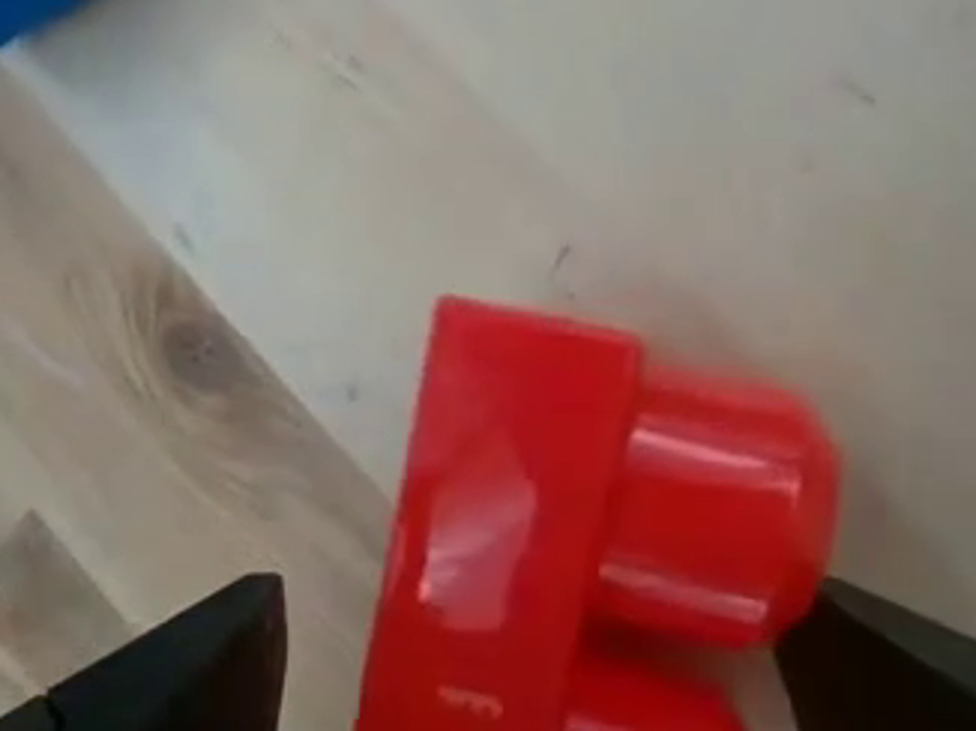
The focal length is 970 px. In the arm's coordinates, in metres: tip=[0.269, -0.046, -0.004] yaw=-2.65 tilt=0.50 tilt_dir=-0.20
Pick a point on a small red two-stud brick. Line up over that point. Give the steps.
Small red two-stud brick: at (564, 666)
Where the gripper would land: (551, 621)
Offset right in the picture: about 0.008 m
Offset up in the picture: about 0.000 m
Picture right, in the arm's axes = (cos(yaw), sin(yaw)) = (cos(-2.65), sin(-2.65)) = (-0.882, -0.472)
Picture up, in the arm's axes = (-sin(yaw), cos(yaw)) = (0.472, -0.882)
Move = offset right * picture right + offset up * picture up = 0.008 * (-0.882, -0.472) + 0.000 * (0.472, -0.882) = (-0.007, -0.004) m
New position = tip + move = (0.269, -0.046) + (-0.007, -0.004) = (0.262, -0.050) m
Distance to move = sqrt((-0.007)^2 + (-0.004)^2) = 0.008 m
Lined up to begin with (within 0.02 m)? 0.008 < 0.02, so yes
